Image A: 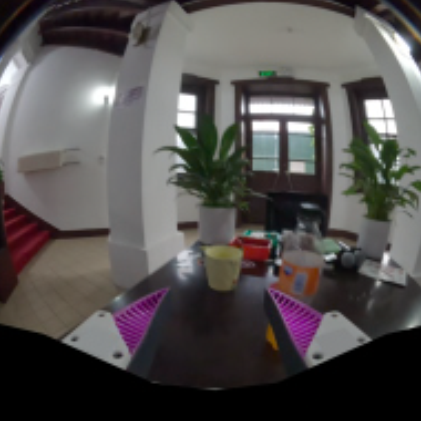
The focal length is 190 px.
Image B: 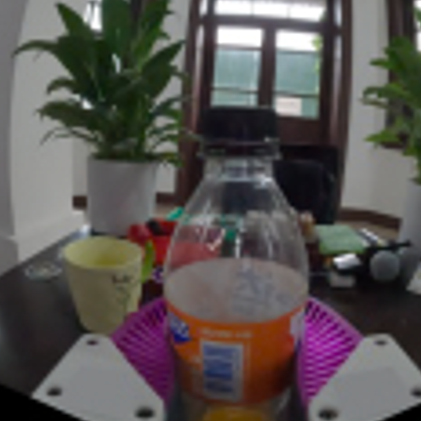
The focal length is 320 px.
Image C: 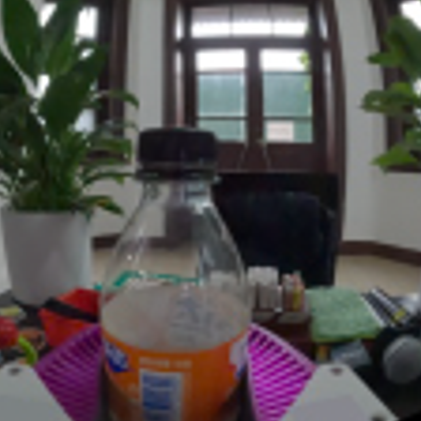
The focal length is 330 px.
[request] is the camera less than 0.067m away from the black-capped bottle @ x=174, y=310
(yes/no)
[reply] no
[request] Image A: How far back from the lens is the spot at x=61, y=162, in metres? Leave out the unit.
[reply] 2.37
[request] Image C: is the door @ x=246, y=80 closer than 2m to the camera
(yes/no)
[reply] no
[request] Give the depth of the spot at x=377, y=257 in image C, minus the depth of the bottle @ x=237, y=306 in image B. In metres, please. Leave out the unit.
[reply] 3.11
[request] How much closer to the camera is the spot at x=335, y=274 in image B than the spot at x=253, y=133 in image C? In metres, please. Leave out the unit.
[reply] 3.08
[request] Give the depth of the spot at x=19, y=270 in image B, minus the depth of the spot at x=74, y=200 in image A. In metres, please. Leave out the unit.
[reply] -2.34
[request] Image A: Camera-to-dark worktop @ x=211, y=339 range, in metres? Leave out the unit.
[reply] 0.28
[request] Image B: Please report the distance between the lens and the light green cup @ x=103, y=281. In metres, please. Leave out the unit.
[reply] 0.31
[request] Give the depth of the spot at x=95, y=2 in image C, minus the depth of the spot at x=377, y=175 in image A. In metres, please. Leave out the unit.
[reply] 2.57
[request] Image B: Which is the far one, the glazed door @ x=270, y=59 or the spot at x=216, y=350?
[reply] glazed door @ x=270, y=59
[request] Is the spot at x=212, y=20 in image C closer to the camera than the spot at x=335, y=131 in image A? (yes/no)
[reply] no
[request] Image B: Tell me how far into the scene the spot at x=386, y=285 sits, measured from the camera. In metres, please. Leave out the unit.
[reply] 0.47
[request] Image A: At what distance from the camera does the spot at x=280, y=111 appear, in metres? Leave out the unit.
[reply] 3.45
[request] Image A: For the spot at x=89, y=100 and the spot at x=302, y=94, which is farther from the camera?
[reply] spot at x=302, y=94
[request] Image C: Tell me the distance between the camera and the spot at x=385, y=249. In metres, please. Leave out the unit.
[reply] 3.18
